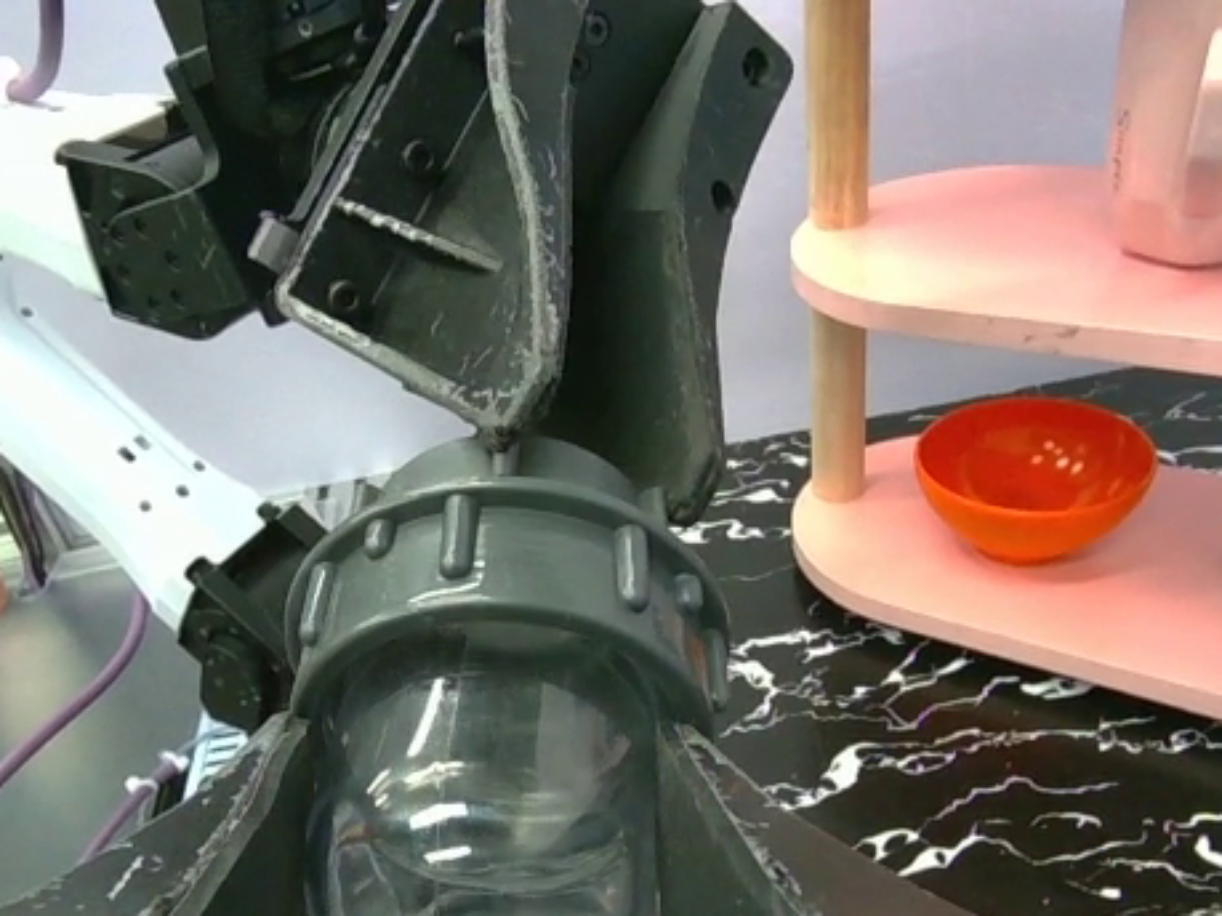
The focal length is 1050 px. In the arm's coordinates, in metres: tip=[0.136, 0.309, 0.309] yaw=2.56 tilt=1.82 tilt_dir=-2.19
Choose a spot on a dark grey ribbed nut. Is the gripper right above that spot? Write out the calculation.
Dark grey ribbed nut: pixel (499, 571)
Going straight down, the gripper lands at: (490, 738)
Offset right in the picture ≈ 0.006 m
Offset up in the picture ≈ 0.003 m
Picture right, in the arm's axes = (cos(yaw), sin(yaw)) = (cos(2.56), sin(2.56)) = (-0.836, 0.549)
Picture up, in the arm's axes = (-sin(yaw), cos(yaw)) = (-0.549, -0.836)
Move = offset right × picture right + offset up × picture up = 0.006 × (-0.836, 0.549) + 0.003 × (-0.549, -0.836) = (-0.007, 0.001) m
Target = tip + move = (0.136, 0.309) + (-0.007, 0.001) = (0.129, 0.310) m
Length of the move = √((-0.007)² + 0.001²) = 0.007 m
Lined up (within 0.02 m)? 0.007 < 0.02, so yes
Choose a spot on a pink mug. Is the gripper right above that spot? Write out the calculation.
Pink mug: pixel (1212, 86)
Going straight down, the gripper lands at: (490, 738)
Offset right in the picture ≈ 0.243 m
Offset up in the picture ≈ 0.271 m
Picture right, in the arm's axes = (cos(yaw), sin(yaw)) = (cos(2.56), sin(2.56)) = (-0.836, 0.549)
Picture up, in the arm's axes = (-sin(yaw), cos(yaw)) = (-0.549, -0.836)
Move = offset right × picture right + offset up × picture up = 0.243 × (-0.836, 0.549) + 0.271 × (-0.549, -0.836) = (-0.352, -0.093) m
Target = tip + move = (0.136, 0.309) + (-0.352, -0.093) = (-0.216, 0.216) m
Length of the move = √((-0.352)² + (-0.093)²) = 0.364 m
Lined up (within 0.02 m)? 0.364 ≥ 0.02, so no
